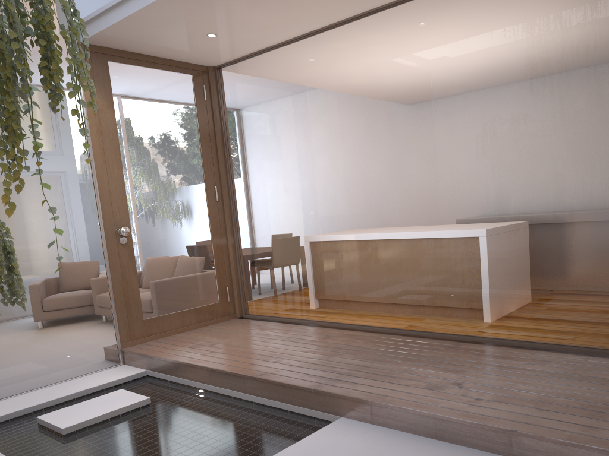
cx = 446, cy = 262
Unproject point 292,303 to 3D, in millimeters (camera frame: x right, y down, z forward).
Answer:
(-1410, 391, 4650)

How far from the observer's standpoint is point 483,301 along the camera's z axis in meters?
3.52

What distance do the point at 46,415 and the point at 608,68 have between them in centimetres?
402

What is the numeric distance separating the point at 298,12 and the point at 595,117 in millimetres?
2311

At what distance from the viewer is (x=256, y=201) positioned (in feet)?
15.5

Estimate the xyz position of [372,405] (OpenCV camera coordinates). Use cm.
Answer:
(-37, 76, 266)

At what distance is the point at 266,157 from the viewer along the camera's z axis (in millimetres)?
4576

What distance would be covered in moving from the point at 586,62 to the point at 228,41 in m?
2.96

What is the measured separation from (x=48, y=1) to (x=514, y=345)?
9.49 ft

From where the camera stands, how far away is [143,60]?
427 centimetres

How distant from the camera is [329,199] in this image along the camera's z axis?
4.21 metres

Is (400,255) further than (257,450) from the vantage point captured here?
Yes

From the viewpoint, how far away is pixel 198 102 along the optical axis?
15.4 ft

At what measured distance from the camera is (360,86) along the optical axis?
3860 millimetres

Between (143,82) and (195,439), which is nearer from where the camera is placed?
(195,439)

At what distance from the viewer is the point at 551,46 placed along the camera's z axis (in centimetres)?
301

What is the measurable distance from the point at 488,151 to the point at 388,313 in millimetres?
1523

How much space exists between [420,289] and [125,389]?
230cm

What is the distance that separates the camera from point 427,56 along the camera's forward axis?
3.50 meters

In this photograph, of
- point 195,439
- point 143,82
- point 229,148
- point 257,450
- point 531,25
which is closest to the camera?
point 257,450

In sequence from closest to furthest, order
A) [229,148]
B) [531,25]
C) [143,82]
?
1. [531,25]
2. [143,82]
3. [229,148]

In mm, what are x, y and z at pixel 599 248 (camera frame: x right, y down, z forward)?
(928, -80, 3022)
